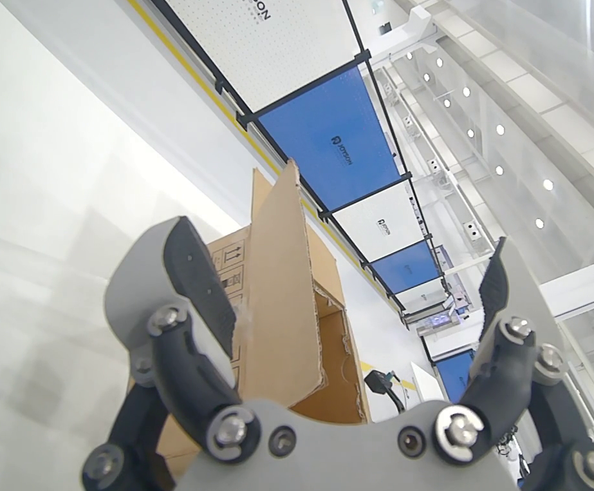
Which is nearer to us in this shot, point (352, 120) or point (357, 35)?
point (357, 35)

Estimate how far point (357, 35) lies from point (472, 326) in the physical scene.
about 6.70 meters

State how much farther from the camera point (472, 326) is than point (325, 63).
about 4.38 meters

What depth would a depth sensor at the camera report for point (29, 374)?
about 0.29 meters

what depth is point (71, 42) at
about 1.28 meters

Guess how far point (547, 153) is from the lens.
about 7.04 meters

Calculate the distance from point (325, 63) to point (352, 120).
about 0.57 meters

